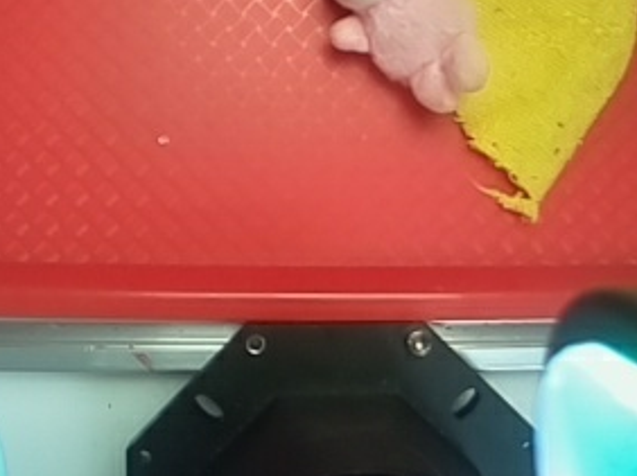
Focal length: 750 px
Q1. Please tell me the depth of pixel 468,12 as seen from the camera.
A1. 255 mm

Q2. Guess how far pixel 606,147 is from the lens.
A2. 287 mm

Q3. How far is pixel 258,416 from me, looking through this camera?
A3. 268 mm

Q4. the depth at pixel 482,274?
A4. 285 mm

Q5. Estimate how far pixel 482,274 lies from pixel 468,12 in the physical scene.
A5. 97 mm

